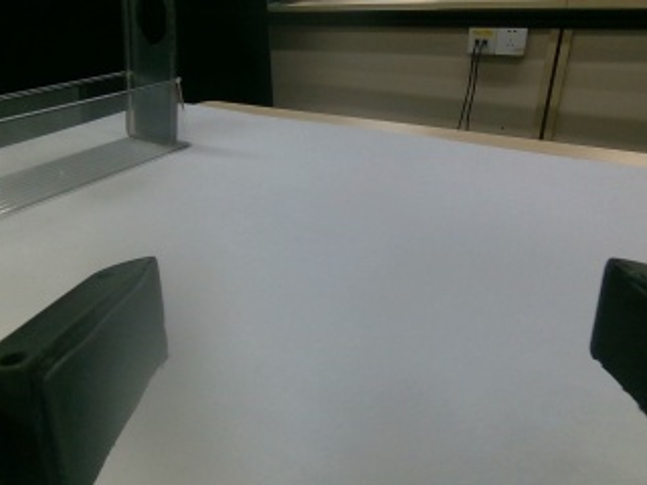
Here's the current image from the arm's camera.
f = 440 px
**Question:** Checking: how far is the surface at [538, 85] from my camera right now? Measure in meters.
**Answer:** Looks like 1.386m.

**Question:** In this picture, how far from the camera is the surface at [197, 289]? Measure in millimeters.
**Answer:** Maybe 262mm.

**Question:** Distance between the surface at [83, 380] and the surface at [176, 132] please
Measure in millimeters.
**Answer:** I get 449mm.

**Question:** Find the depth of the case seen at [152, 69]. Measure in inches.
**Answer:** I'd say 18.3in.

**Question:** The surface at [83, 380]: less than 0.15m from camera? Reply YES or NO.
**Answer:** YES.

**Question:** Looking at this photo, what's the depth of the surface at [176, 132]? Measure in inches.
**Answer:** Roughly 18.6in.

